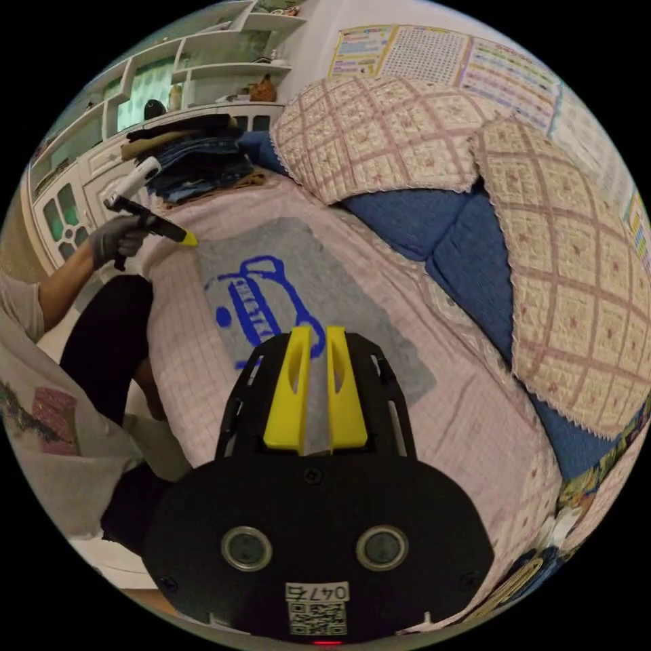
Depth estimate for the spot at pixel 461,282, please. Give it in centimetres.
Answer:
45.6 cm
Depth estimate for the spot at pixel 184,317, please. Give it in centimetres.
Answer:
32.4 cm
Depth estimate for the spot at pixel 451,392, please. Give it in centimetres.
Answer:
34.9 cm
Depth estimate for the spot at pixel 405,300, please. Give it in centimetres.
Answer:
44.7 cm
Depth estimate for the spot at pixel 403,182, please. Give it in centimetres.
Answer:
44.6 cm
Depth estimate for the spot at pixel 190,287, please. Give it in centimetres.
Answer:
35.8 cm
